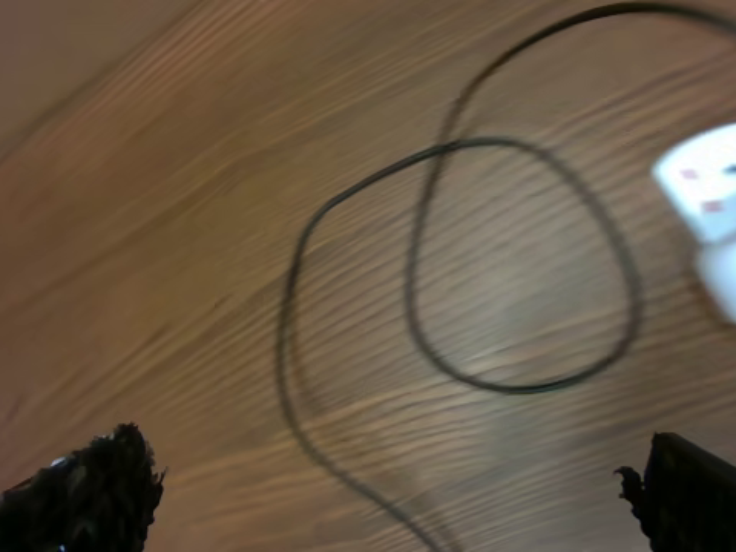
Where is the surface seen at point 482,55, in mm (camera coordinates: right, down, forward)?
(83, -159, 352)

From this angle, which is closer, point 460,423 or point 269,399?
point 460,423

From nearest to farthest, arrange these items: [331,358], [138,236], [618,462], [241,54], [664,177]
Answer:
[664,177] < [618,462] < [331,358] < [241,54] < [138,236]

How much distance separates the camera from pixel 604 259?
12.27 inches

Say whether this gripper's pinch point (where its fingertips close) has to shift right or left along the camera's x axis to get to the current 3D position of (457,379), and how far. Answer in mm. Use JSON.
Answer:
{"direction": "right", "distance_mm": 56}

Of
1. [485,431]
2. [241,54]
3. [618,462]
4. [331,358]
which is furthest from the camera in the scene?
[241,54]

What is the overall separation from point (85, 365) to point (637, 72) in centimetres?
51.6

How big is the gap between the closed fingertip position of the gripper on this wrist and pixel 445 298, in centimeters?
26.2

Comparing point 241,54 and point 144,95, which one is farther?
point 144,95

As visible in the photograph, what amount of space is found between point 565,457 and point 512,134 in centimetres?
22.1

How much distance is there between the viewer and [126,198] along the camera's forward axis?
1.554 feet

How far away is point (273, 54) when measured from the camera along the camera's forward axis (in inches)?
16.55

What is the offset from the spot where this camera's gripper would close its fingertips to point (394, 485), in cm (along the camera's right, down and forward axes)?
(1.3, 11.6, 26.3)

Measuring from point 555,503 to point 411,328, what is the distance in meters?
0.149

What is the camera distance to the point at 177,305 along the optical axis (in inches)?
17.45

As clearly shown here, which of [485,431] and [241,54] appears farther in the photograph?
[241,54]

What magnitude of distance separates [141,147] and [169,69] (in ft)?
0.247

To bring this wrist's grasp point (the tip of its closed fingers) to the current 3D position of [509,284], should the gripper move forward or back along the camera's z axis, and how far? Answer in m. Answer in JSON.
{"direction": "forward", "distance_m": 0.240}

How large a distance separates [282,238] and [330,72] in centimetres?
13.7

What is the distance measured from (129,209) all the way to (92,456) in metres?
0.438

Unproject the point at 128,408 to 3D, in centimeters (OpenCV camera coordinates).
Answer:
(-21.2, 11.8, 45.7)

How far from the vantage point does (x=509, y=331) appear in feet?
1.092

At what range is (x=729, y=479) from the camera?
0.069 metres

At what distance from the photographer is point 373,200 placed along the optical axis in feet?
1.240

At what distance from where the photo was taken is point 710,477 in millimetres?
72

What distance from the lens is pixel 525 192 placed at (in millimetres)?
334

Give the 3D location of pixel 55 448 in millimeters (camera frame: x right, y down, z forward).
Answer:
(-291, 162, 487)
